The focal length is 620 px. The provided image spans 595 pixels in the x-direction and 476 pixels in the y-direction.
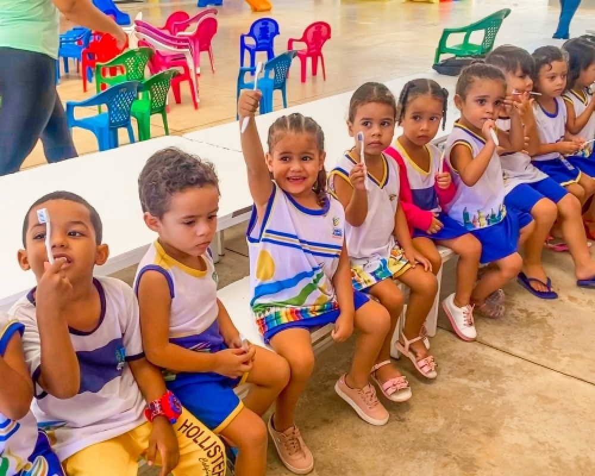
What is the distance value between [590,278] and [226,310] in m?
2.17

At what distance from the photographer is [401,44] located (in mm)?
10805

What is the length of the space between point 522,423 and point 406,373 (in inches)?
19.6

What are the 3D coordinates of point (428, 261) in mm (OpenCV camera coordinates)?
(550, 98, 2580)

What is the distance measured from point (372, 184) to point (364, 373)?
73 centimetres

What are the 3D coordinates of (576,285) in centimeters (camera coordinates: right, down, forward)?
(150, 25, 330)

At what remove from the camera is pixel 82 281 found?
59.8 inches

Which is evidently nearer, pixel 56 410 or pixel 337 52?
pixel 56 410

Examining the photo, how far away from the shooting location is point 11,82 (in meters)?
2.88

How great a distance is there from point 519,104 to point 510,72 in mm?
204

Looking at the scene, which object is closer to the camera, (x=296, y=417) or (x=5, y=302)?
(x=5, y=302)

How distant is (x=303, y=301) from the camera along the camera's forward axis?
6.97 feet

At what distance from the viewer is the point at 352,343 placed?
279cm

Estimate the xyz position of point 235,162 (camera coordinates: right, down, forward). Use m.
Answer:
(-0.29, -0.35, 2.87)

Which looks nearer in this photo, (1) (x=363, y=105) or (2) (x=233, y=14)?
(1) (x=363, y=105)

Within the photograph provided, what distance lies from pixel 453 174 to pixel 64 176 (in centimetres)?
174

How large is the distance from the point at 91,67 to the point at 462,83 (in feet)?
20.3

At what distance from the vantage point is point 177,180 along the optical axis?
1.69 metres

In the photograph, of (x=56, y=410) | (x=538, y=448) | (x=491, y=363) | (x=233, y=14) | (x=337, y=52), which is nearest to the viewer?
(x=56, y=410)

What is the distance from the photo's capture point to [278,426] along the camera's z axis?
6.93 feet

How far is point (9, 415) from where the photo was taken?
4.30 ft

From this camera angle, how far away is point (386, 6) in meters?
16.9

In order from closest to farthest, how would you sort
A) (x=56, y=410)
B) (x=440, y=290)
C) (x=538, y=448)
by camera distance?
1. (x=56, y=410)
2. (x=538, y=448)
3. (x=440, y=290)
